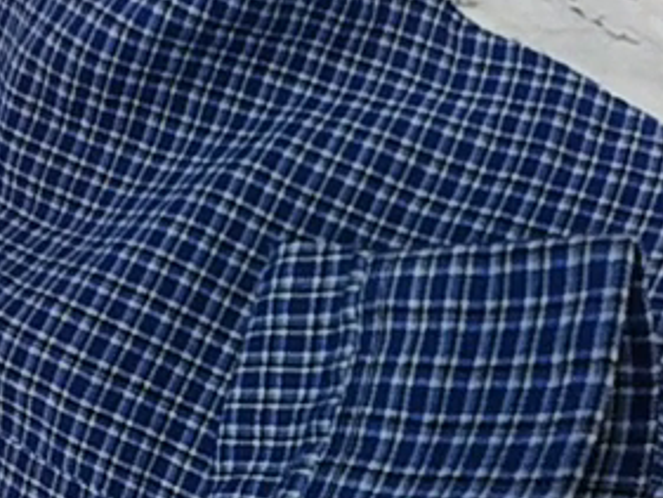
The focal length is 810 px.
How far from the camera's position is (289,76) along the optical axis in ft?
0.62

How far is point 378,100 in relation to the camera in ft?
0.60

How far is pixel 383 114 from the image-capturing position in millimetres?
181

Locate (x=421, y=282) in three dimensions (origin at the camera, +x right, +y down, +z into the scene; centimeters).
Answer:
(1.4, 0.5, 12.9)

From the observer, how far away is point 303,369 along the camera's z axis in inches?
6.07

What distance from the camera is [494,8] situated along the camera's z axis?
192 mm

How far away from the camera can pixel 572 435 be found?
0.10 metres

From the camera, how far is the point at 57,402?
0.17 meters

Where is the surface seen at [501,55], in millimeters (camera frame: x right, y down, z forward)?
(39, -45, 182)

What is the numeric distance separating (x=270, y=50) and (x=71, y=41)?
0.05 m

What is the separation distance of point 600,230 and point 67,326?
0.12 m

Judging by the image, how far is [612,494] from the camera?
108 millimetres

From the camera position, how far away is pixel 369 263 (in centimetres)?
14.5

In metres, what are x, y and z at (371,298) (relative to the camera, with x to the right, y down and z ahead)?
(0.007, 0.008, 0.137)

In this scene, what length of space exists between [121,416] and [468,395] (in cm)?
8.1

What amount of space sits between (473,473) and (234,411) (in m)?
0.07

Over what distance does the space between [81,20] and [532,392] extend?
0.13 metres

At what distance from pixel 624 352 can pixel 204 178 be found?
4.05 inches
